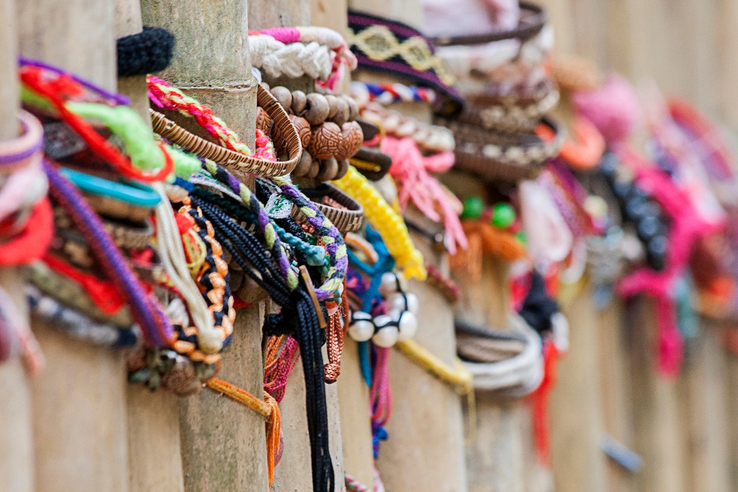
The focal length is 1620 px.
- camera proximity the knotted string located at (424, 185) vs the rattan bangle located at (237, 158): the rattan bangle
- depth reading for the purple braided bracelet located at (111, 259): 20.2 inches
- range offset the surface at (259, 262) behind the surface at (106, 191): 3.2 inches
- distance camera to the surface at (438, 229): 33.4 inches
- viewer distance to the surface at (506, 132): 36.2 inches
